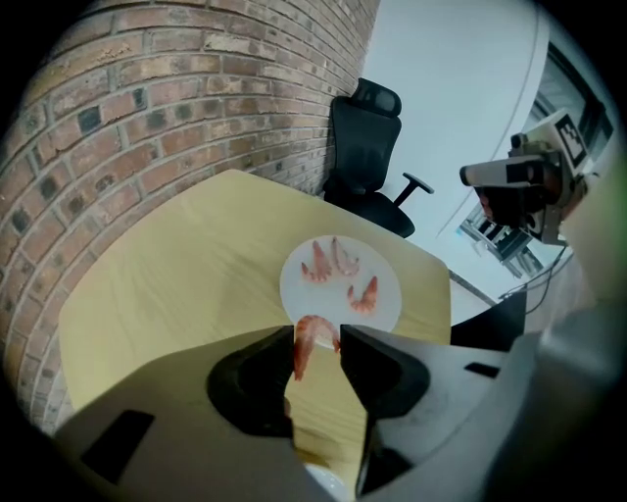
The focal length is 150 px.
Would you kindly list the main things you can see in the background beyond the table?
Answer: Brick wall, black office chair, white wall, grey-and-black equipment
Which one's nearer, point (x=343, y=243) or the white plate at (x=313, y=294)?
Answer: The white plate at (x=313, y=294) is closer to the camera.
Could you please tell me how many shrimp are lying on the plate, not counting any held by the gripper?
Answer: There are three shrimp on the plate.
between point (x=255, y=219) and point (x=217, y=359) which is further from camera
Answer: Point (x=255, y=219) is more distant.
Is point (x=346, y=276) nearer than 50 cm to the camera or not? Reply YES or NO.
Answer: YES
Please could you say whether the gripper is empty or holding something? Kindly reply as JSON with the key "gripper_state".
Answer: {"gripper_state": "holding something"}
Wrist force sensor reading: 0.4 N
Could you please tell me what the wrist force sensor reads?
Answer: 0.4 N
